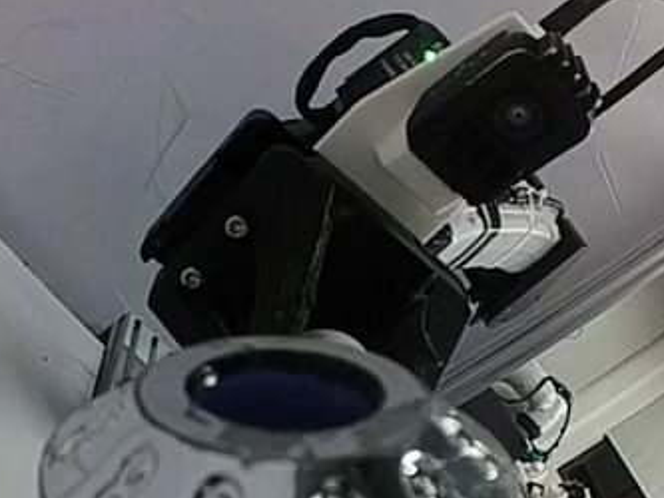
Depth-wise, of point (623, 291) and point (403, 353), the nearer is point (403, 353).
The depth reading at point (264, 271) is seventeen centimetres.
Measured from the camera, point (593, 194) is seventy-three centimetres away.
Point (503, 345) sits seventy-nine centimetres from the camera.
